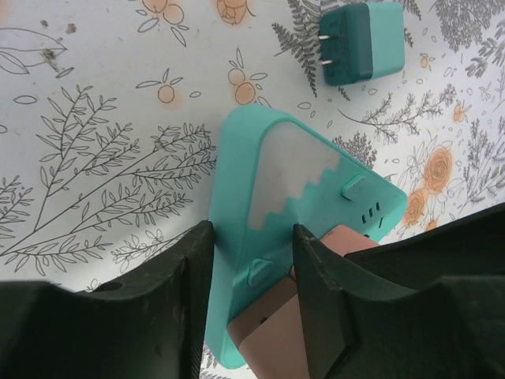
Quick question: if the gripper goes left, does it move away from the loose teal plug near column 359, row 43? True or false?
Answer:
True
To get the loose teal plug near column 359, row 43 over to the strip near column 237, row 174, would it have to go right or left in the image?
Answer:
left
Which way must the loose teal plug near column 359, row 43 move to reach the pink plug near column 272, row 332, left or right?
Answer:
left
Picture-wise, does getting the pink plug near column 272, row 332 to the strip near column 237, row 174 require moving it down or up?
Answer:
up
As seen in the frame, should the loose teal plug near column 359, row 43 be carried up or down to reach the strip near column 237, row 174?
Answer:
down
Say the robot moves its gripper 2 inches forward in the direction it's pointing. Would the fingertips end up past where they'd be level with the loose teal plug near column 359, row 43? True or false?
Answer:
False
